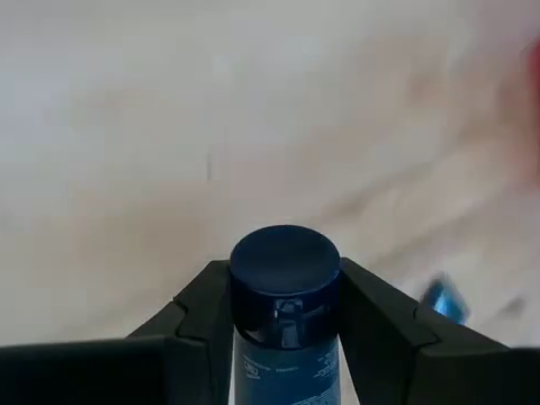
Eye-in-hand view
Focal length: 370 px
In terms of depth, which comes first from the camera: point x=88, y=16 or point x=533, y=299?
Point x=88, y=16.
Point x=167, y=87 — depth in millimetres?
194 millimetres.
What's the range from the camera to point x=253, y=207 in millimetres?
217 millimetres.
